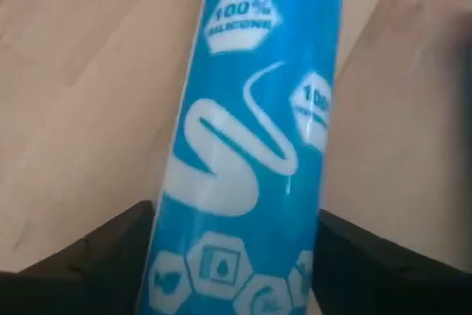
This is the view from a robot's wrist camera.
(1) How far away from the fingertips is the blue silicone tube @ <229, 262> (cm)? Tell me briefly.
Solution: The blue silicone tube @ <229, 262> sits 3.6 cm from the gripper's fingertips.
